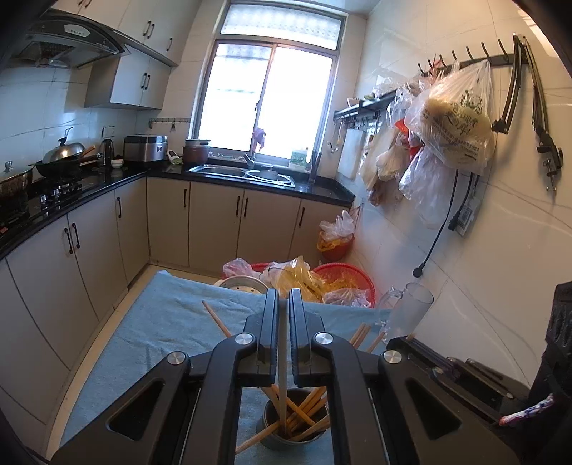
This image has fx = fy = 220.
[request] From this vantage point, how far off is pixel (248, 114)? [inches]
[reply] Its depth is about 67.8 in.
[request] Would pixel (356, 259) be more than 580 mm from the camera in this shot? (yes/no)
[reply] Yes
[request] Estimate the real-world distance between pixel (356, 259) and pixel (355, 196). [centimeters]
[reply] roughly 42.4 cm
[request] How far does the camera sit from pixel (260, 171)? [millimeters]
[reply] Close to 1627 mm.
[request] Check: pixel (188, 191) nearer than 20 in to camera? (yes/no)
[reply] No
